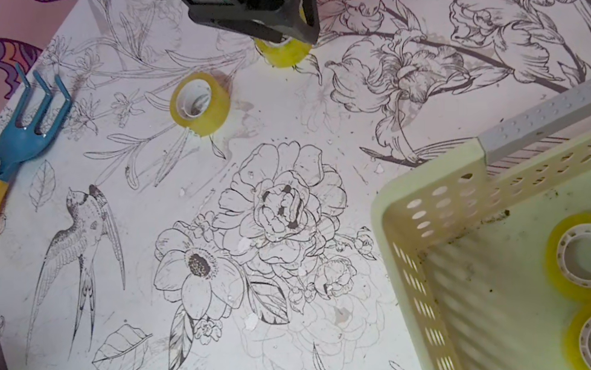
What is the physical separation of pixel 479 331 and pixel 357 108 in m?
0.183

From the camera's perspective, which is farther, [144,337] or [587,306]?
[144,337]

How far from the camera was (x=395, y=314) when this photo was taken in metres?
0.263

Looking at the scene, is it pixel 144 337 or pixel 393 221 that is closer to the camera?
pixel 393 221

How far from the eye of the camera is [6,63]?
0.568m

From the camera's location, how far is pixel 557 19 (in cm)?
28.6

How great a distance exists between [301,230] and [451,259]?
11.5 centimetres

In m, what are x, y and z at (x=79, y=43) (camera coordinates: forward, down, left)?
(0.500, -0.134, 0.222)

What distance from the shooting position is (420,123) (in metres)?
0.304

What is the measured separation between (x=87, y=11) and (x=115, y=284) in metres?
0.296

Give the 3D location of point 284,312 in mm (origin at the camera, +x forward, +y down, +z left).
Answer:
(297, 88, 8)

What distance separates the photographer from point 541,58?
11.07 inches

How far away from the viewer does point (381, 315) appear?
26.6 centimetres

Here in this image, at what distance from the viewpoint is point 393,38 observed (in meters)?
0.340

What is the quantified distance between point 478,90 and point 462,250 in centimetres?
11.4

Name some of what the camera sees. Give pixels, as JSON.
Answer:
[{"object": "box", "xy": [424, 279]}]

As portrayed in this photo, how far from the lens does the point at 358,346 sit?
26.5 cm

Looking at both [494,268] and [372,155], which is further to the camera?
[372,155]
